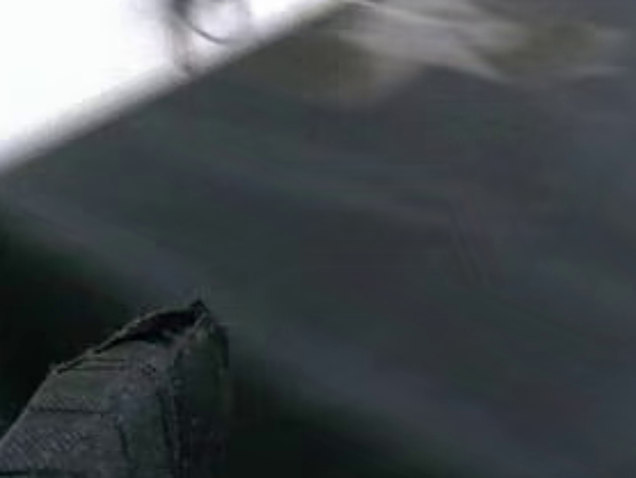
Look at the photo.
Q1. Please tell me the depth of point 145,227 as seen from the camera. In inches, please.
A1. 9.2 inches

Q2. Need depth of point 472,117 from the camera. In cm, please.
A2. 27.7 centimeters

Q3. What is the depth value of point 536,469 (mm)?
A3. 164 millimeters

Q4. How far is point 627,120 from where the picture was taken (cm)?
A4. 27.2 centimeters

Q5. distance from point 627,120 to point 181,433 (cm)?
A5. 21.7 centimeters

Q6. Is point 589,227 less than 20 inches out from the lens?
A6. yes

